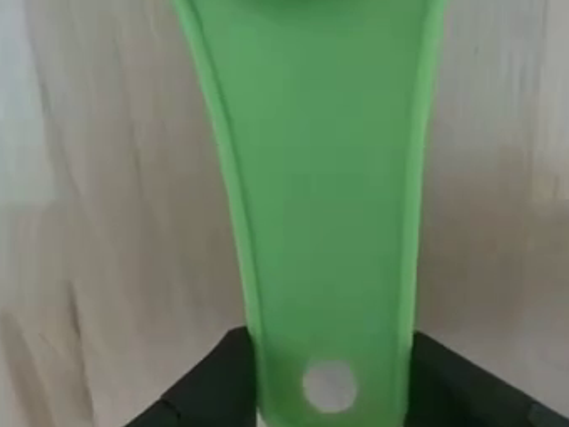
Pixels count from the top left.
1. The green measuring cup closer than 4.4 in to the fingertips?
Yes.
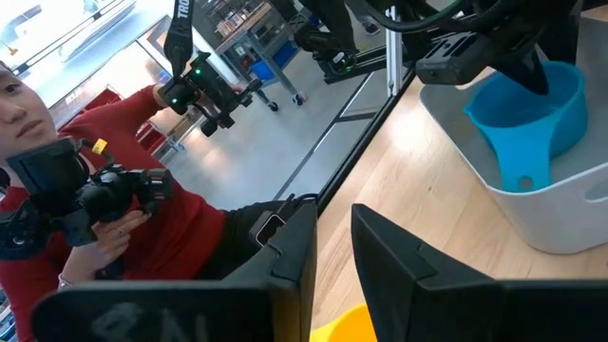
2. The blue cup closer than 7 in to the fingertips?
No.
